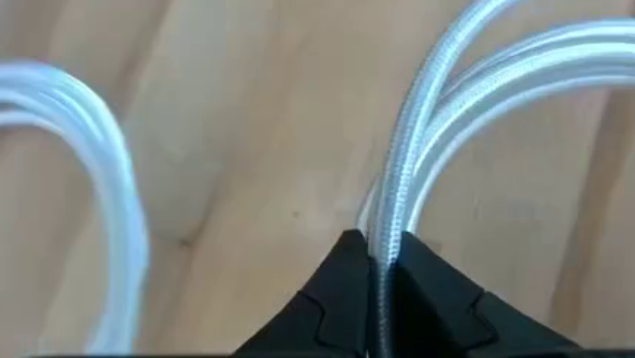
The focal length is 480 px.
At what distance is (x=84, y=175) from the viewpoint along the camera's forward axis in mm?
189

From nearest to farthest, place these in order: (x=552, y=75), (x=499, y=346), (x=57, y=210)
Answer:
(x=499, y=346), (x=552, y=75), (x=57, y=210)

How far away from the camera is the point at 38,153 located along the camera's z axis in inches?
7.56

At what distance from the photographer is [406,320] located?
0.287 ft

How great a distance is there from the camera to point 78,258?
18.5 cm

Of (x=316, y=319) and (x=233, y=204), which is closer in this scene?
(x=316, y=319)

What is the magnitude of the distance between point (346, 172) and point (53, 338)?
0.413 ft

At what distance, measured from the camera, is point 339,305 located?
0.232ft

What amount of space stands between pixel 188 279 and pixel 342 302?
0.397 feet

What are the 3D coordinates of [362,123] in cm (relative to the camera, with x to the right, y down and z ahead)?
(1.8, -2.1, 18.2)

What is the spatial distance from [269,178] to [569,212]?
112mm

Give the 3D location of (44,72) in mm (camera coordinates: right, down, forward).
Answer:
(-97, -38, 173)

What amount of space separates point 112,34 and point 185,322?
0.388 ft

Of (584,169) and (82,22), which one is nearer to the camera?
(584,169)

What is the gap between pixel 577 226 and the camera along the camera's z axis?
16.9 centimetres

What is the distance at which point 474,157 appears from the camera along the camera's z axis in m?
0.176

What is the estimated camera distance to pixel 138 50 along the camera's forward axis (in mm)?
195

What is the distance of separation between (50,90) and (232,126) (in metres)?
0.064

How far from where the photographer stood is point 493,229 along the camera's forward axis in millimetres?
171

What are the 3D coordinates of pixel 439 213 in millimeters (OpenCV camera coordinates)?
(45, 13, 174)

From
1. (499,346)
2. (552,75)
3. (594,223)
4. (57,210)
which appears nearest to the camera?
(499,346)

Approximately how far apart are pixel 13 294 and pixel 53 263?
19 mm
